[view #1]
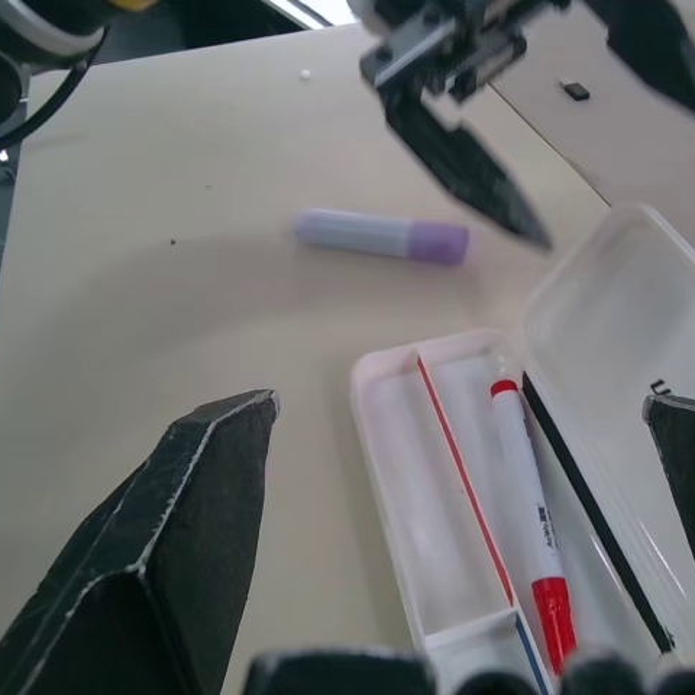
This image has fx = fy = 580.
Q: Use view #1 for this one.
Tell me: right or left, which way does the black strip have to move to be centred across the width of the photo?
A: Left.
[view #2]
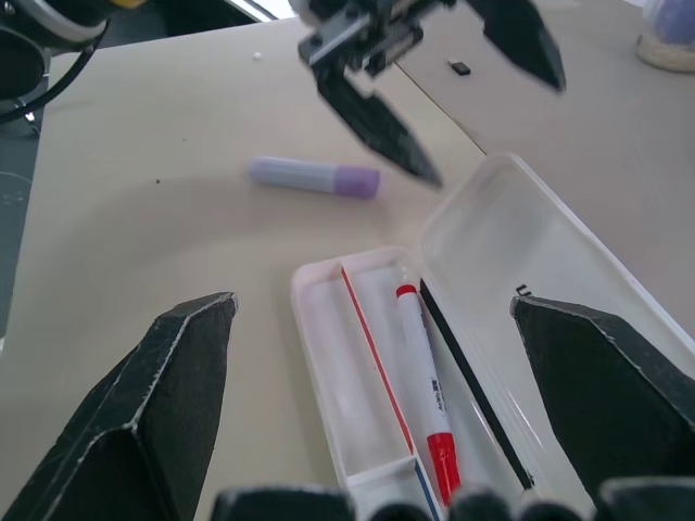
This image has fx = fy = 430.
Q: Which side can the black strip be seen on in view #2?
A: Right.
